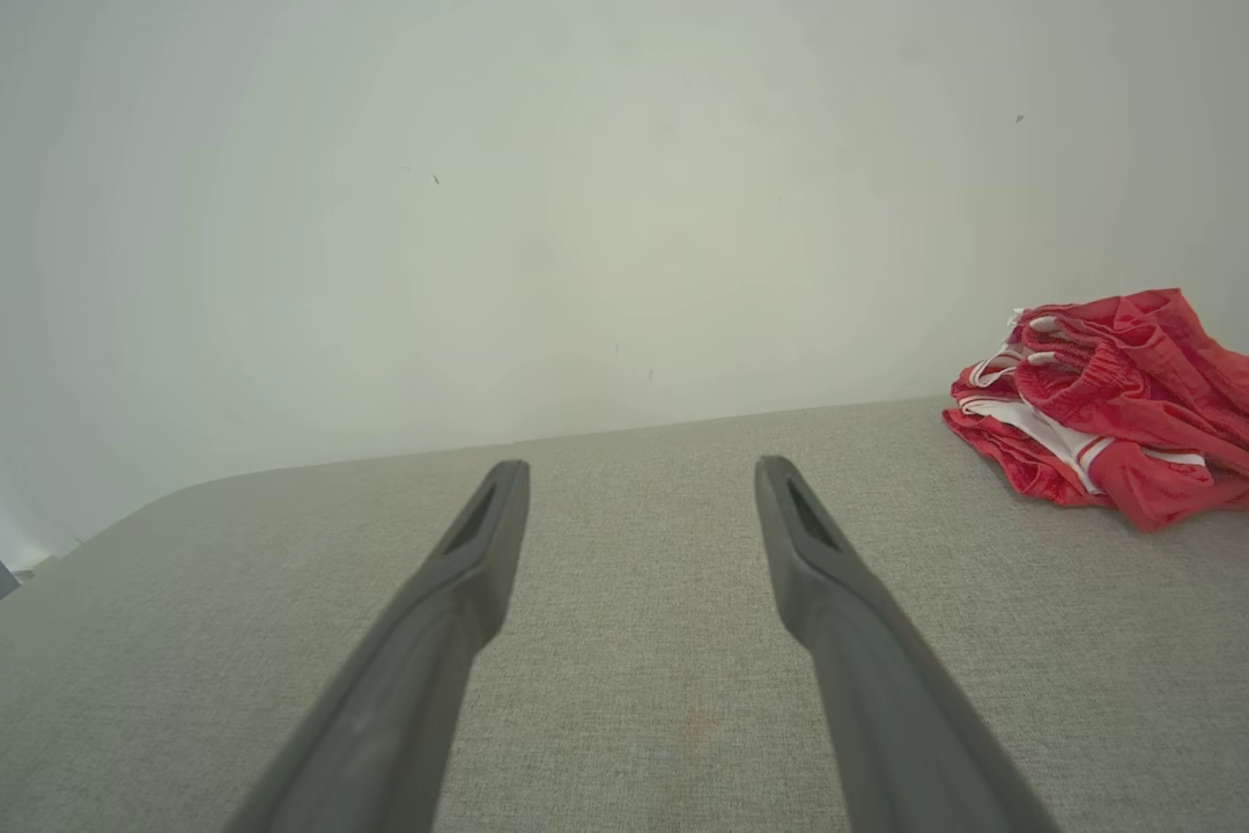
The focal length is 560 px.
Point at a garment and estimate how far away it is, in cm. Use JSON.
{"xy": [1160, 405], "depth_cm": 26.8}
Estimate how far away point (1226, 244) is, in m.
0.512
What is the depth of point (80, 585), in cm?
43.8
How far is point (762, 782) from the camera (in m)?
0.209
